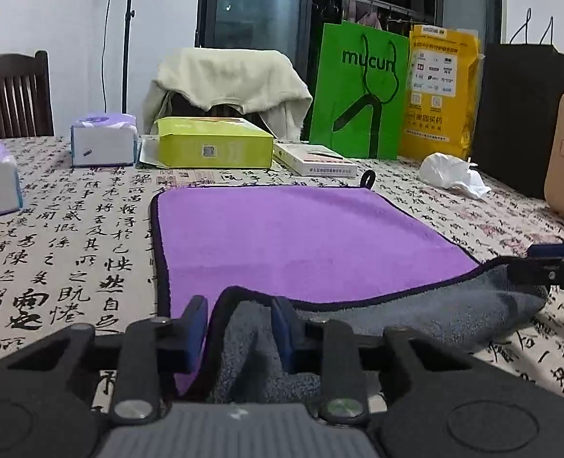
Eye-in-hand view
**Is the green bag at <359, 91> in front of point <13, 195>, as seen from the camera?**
No.

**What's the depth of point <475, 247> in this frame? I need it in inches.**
About 14 inches.

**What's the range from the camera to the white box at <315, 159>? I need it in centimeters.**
About 55 centimeters.

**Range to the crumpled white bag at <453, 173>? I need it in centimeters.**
About 56 centimeters.

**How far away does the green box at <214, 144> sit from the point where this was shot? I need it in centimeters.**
About 50 centimeters.

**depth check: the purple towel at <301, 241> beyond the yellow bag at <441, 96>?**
No.

